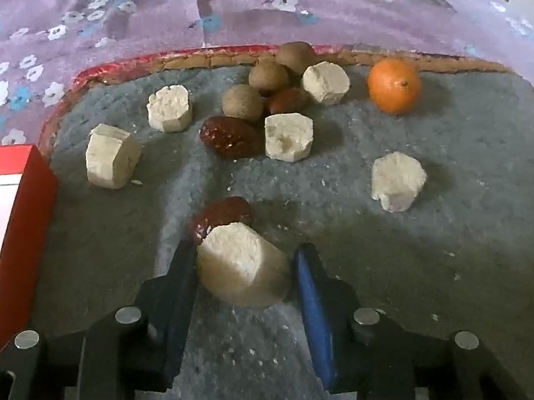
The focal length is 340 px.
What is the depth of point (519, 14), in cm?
34.3
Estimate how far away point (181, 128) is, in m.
0.181
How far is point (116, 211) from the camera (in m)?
0.155
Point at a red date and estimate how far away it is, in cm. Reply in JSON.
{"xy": [232, 138], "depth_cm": 16.8}
